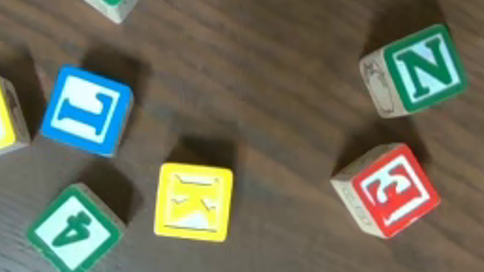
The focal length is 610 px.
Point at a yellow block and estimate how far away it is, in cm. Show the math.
Location: (192, 186)
Edge pixels: (190, 239), (197, 166)
Size in pixels = √((197 − 190)² + (239 − 166)²) = 73 px
Real size ≈ 3.0 cm
Distance = focal length × real size ÷ size in pixels = 610 × 3.0 ÷ 73 = 25.1 cm
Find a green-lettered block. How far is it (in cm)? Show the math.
Location: (75, 233)
Edge pixels: (47, 259), (102, 205)
Size in pixels = √((102 − 47)² + (259 − 205)²) = 77 px
Real size ≈ 3.2 cm
Distance = focal length × real size ÷ size in pixels = 610 × 3.2 ÷ 77 = 25.4 cm
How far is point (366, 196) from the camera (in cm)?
25.4
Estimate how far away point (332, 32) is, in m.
0.280
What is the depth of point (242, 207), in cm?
28.3
